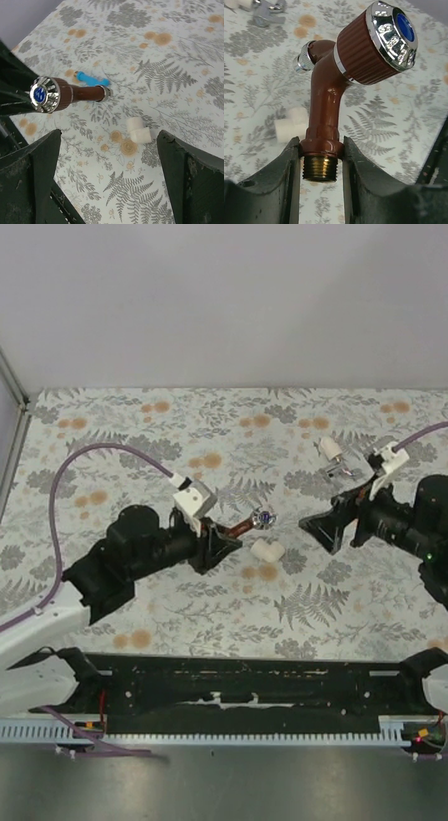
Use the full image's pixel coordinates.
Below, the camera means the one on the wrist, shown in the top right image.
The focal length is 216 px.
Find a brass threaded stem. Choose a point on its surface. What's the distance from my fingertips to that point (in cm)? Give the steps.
Where the fingertips would meet: at (323, 144), depth ≈ 14.9 cm
Brass threaded stem: at (320, 167), depth ≈ 12.1 cm
Ahead = object depth - fingertip depth = 12.1 - 14.9 = -2.8 cm
Right of the fingertips ≈ -0.2 cm
Down from the fingertips ≈ 0.9 cm
Straight-line distance = √(ahead² + right² + down²) = √((-2.8)² + (-0.2)² + 0.9²) = 2.9 cm
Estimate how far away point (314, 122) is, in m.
0.13
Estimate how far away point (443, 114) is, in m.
0.44
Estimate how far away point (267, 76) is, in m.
0.40
